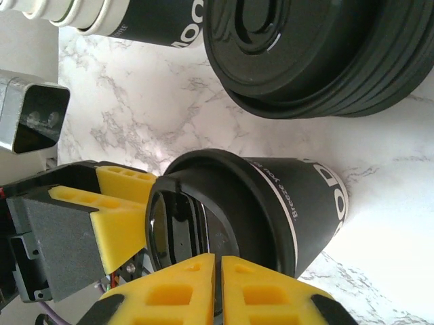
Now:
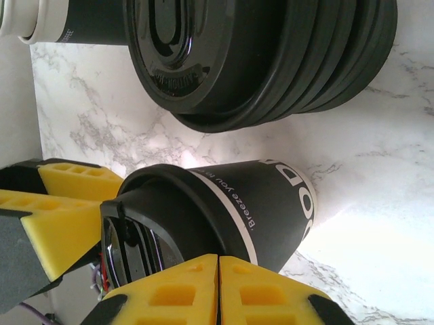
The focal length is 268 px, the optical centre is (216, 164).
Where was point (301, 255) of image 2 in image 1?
[329, 257]
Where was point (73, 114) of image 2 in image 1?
[97, 111]
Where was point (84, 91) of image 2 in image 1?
[111, 90]
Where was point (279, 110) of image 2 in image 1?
[349, 100]
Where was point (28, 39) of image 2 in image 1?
[84, 31]
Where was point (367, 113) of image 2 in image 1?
[407, 119]
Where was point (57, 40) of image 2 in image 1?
[109, 34]
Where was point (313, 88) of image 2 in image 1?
[381, 82]
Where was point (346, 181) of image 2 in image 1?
[382, 184]
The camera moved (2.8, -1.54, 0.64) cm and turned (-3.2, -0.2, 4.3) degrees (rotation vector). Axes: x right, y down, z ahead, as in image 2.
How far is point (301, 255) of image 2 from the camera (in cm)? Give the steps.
Match in image 1: (329, 257)
Lens distortion: small
With the camera's turn undone = (329, 257) rotated by (3.2, 0.2, -4.3) degrees = (334, 232)
Disparity in x = 334 - 301 = 33 px
Pixels from centre = 334 - 216 = 118 px
Depth = (focal length · move right - pixels from centre · move ahead) / disparity = (268 · 2.8 - 118 · 0.64) / 33 = (750.4 - 75.52) / 33 = 674.88 / 33 = 20.5 cm
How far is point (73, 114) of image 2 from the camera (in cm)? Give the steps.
Match in image 1: (97, 111)
Lens distortion: small
With the camera's turn undone = (97, 111) rotated by (3.2, 0.2, -4.3) degrees = (92, 105)
Disparity in x = 92 - 73 = 19 px
Pixels from centre = 92 - 216 = -124 px
Depth = (focal length · move right - pixels from centre · move ahead) / disparity = (268 · 2.8 - (-124) · 0.64) / 19 = (750.4 - (-79.36)) / 19 = 829.76 / 19 = 43.7 cm
